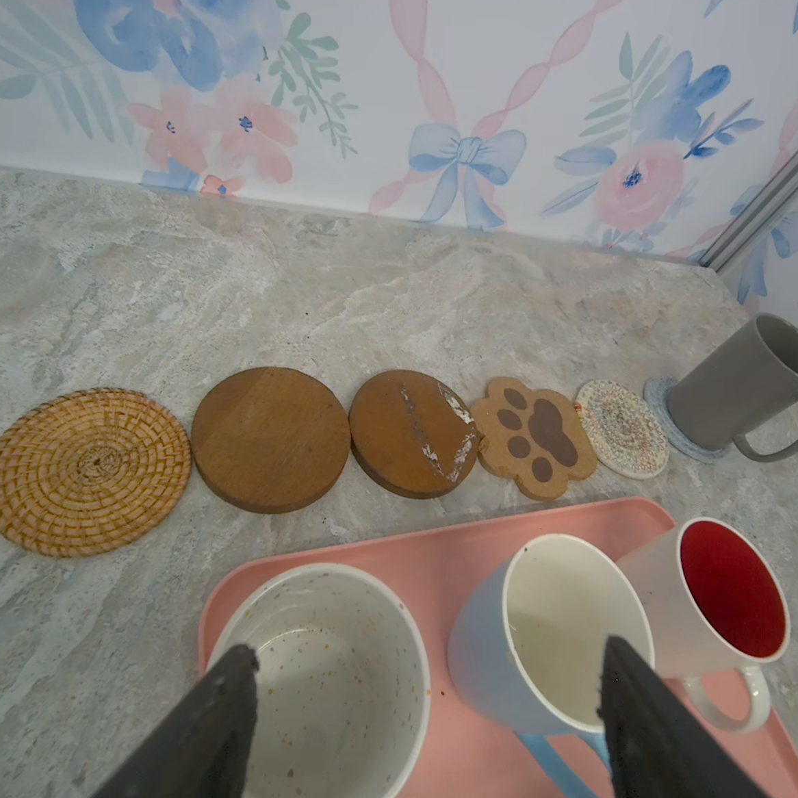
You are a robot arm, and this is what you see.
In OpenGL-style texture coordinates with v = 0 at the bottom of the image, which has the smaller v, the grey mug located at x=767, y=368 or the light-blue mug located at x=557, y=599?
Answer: The light-blue mug
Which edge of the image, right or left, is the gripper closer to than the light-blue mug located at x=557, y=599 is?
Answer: Left
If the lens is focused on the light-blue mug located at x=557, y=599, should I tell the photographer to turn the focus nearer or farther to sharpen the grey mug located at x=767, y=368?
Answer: Farther
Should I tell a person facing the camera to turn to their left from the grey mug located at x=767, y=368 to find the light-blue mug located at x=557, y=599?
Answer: No
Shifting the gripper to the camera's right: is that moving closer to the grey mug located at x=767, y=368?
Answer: Yes
